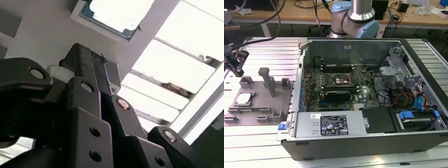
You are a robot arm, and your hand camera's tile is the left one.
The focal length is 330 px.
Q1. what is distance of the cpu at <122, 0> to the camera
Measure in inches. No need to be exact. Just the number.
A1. 10

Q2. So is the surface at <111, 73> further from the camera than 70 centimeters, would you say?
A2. No

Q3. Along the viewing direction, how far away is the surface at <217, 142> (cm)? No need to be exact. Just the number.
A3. 150

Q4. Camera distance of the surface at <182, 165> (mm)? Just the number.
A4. 111

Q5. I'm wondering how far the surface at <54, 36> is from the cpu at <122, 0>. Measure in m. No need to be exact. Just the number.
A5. 0.07

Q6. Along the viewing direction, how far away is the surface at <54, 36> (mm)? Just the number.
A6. 284

